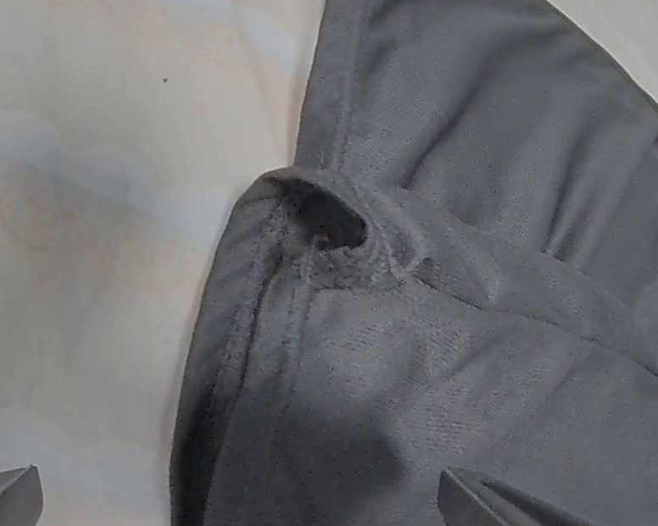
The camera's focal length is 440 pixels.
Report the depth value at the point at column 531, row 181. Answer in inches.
Relative to the camera, the point at column 531, row 181 sits at a depth of 7.6 in.
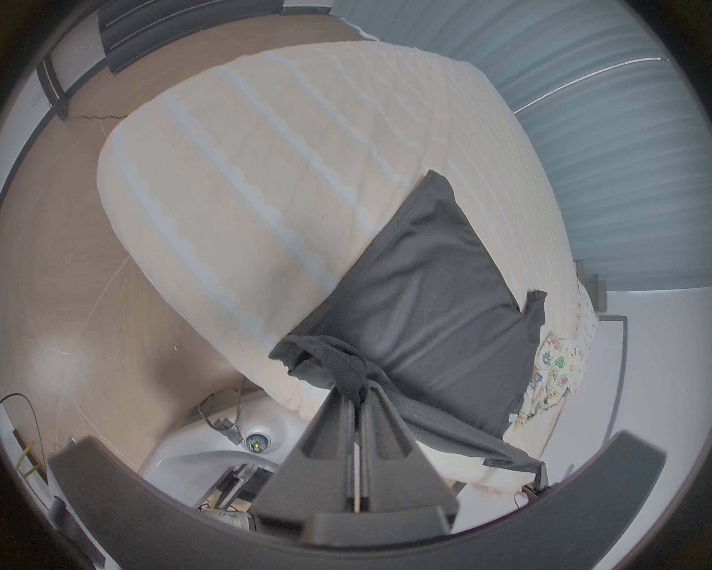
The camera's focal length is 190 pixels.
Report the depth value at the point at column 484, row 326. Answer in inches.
Relative to the camera, the point at column 484, row 326 sits at a depth of 11.0 in.
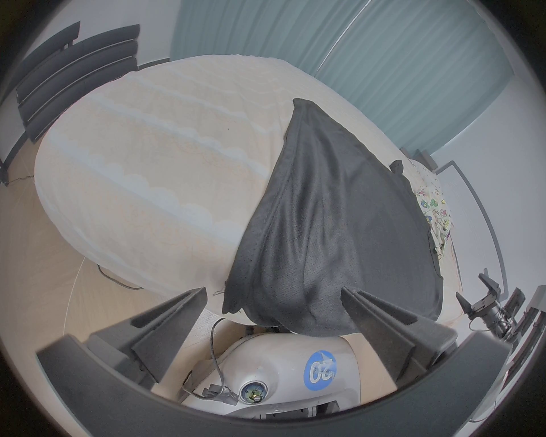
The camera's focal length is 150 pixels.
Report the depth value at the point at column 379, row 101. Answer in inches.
Relative to the camera, the point at column 379, row 101 sits at a depth of 40.8 in.
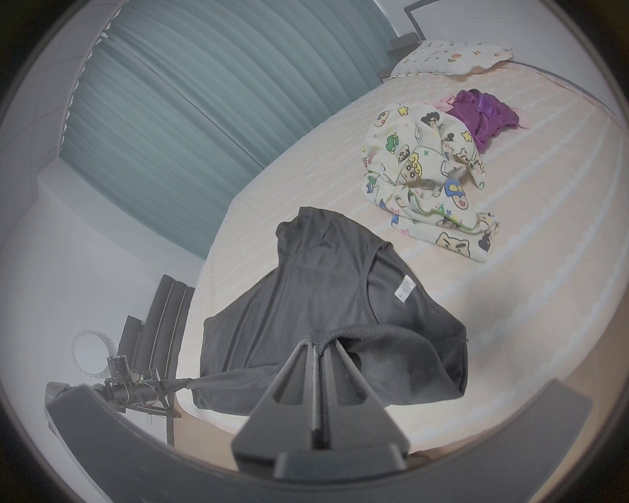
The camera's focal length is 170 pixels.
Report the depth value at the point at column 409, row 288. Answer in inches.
Relative to the camera, the point at column 409, row 288 sits at a depth of 7.9 in.
